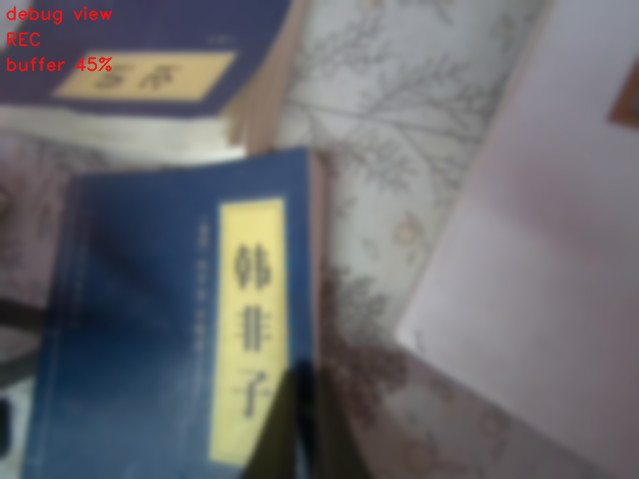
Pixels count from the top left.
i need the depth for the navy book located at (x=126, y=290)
114 mm
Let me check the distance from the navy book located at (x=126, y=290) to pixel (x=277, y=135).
93 mm
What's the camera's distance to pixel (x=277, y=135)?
121 mm
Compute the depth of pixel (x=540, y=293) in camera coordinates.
60 mm
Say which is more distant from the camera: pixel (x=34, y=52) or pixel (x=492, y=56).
pixel (x=34, y=52)
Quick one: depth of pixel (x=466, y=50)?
106 mm
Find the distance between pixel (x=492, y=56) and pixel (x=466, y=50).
9 mm
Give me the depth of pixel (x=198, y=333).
103 mm
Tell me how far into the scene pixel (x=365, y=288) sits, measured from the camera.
104 mm
